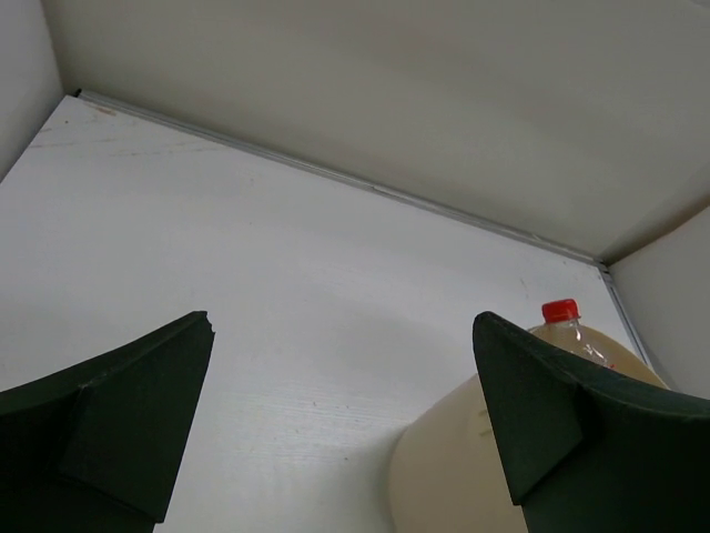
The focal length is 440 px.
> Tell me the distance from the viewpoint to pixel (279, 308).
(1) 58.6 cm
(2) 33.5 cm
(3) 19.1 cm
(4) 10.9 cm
1
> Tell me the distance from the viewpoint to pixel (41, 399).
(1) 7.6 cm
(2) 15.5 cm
1
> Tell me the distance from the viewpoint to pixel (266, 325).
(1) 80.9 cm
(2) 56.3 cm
2
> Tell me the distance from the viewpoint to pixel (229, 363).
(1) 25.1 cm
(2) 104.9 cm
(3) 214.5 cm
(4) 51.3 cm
4
